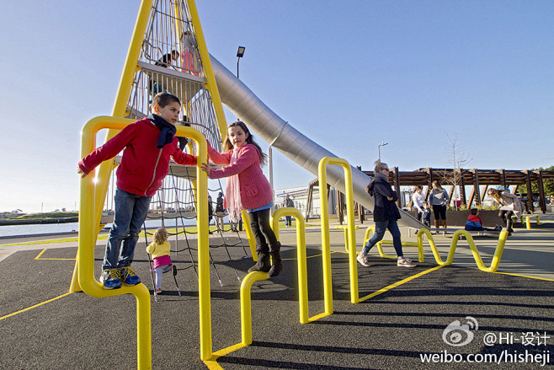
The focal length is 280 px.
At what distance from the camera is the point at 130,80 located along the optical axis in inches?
166

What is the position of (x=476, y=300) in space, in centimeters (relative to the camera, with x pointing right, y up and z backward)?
(211, -122, -297)

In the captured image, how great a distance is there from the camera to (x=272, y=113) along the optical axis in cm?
905

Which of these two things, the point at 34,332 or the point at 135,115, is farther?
the point at 135,115

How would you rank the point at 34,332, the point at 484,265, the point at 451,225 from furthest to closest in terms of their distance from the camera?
the point at 451,225 → the point at 484,265 → the point at 34,332

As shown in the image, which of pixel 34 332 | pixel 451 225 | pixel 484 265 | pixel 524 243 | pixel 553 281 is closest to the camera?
pixel 34 332

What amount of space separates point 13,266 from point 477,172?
2205cm

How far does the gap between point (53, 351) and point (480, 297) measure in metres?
4.04

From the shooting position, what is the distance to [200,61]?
5.37 m

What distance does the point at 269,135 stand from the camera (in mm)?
9133

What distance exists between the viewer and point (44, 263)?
6.25 meters

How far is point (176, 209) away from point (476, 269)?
4.89 meters

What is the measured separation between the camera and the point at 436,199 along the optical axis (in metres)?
9.25

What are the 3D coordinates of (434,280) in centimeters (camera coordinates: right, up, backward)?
(213, -129, -382)

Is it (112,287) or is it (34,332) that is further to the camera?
(34,332)

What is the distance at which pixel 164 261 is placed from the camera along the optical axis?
391 cm

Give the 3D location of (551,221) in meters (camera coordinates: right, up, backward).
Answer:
(13.17, -1.74, -13.51)

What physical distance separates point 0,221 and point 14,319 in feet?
244

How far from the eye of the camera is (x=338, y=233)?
38.5ft

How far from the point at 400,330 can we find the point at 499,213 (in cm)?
935

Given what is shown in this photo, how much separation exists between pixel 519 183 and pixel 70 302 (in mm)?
25029

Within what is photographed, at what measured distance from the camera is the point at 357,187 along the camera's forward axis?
9.00 m

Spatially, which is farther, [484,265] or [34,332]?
[484,265]
